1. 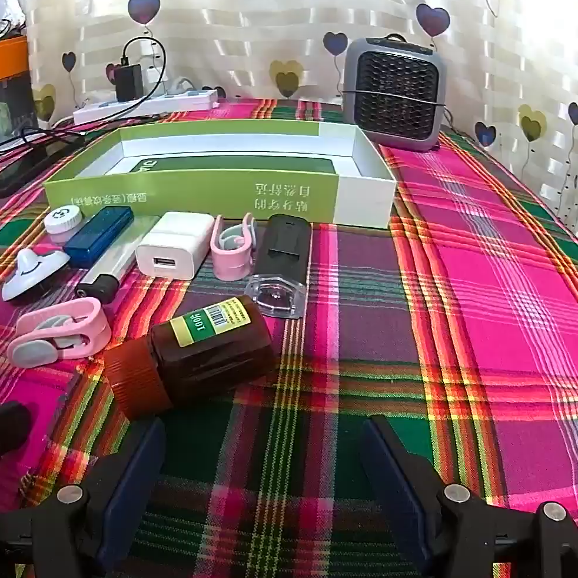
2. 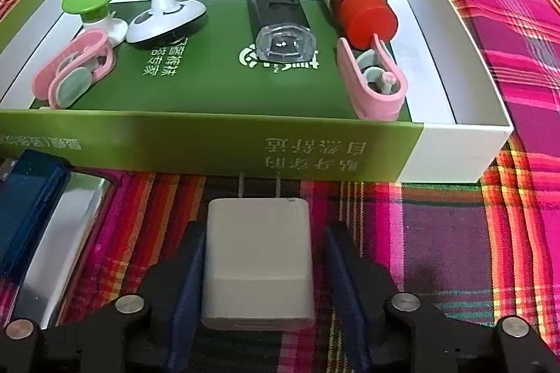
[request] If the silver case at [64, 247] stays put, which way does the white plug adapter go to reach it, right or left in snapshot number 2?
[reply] left
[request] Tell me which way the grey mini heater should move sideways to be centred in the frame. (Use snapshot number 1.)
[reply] left
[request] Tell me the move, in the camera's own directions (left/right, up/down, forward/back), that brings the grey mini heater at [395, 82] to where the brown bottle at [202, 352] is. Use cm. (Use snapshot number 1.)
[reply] 16.5 to the left / 27.5 down / 19.3 back
